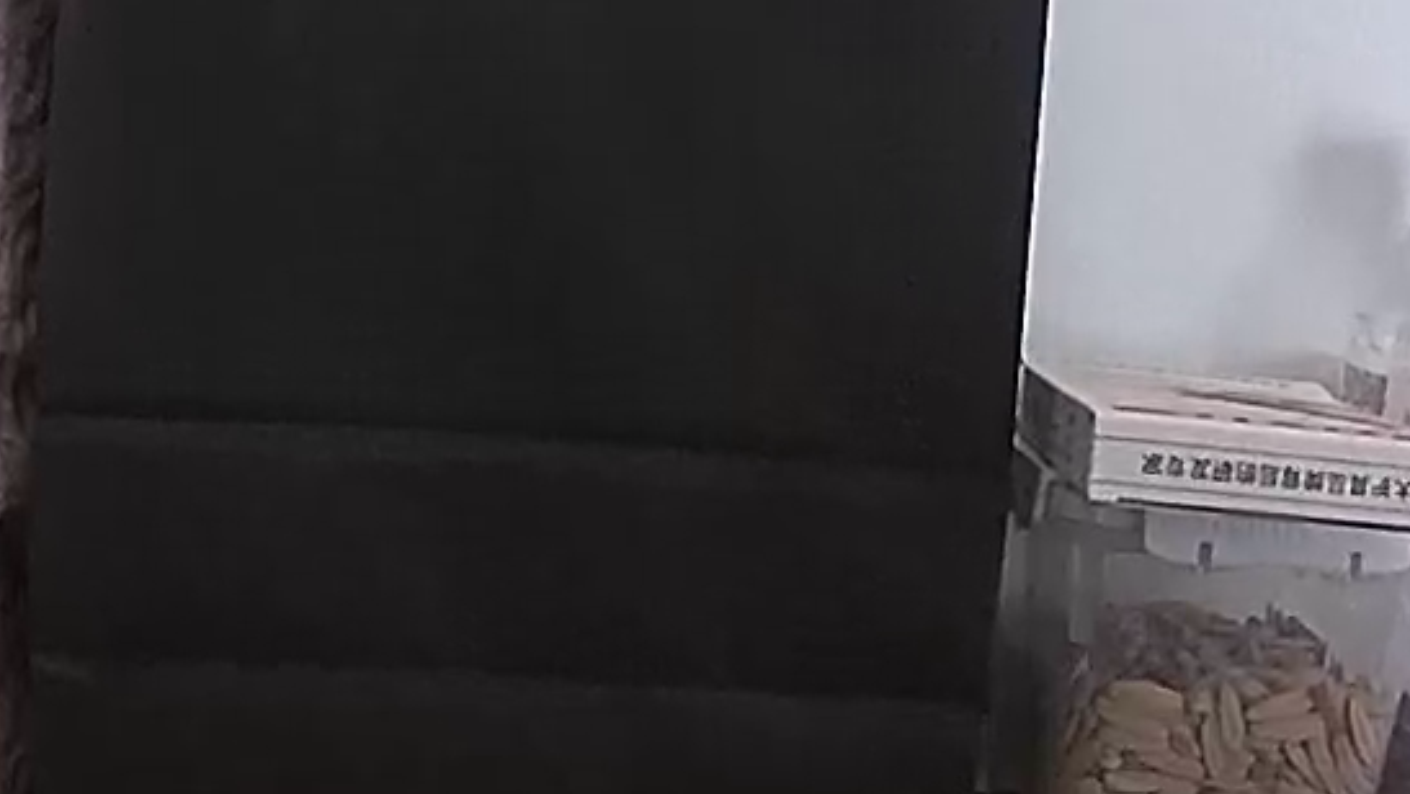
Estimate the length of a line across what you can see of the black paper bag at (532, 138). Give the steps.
Physical size ~ 24.9 cm
Opposite edges: (55, 105), (1032, 174)
Apparent size = sqrt((1032 - 55)**2 + (174 - 105)**2) = 979 px
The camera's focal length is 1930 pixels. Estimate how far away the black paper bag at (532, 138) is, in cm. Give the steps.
Distance from the camera = focal length * physical size / apparent size = 1930 * 24.9 / 979 = 49.1 cm
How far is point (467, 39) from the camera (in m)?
0.46
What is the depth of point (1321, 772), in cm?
51.6
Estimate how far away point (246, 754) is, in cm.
50.3
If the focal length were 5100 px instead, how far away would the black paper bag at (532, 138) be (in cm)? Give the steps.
Distance from the camera = focal length * physical size / apparent size = 5100 * 24.9 / 979 = 129.7 cm
